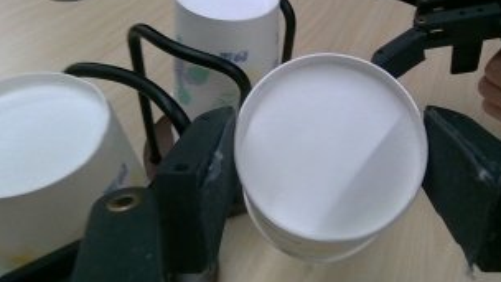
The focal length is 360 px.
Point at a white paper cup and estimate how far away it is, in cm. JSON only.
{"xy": [332, 147], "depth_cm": 9.2}
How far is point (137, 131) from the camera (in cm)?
28.5
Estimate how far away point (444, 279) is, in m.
0.243
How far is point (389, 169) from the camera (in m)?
0.090
